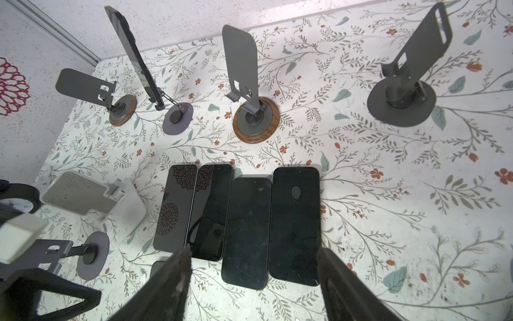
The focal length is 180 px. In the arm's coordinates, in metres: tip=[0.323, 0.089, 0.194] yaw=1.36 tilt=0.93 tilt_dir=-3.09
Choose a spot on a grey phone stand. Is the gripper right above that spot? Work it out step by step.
Grey phone stand: at (255, 124)
Where the gripper would land: (295, 247)
Gap right in the picture: about -0.052 m
Gap up in the picture: about 0.192 m
Picture right, in the arm's axes = (cos(yaw), sin(yaw)) = (cos(1.36), sin(1.36)) = (0.209, 0.978)
Picture up, in the arm's axes = (-sin(yaw), cos(yaw)) = (-0.978, 0.209)
Move = gap right * picture right + gap up * picture up = -0.052 * (0.209, 0.978) + 0.192 * (-0.978, 0.209) = (-0.199, -0.011) m
Target = tip + move = (0.323, 0.089) + (-0.199, -0.011) = (0.124, 0.078) m
Distance to move = sqrt((-0.199)^2 + (-0.011)^2) = 0.199 m
Lined up (within 0.02 m)? 0.199 >= 0.02, so no
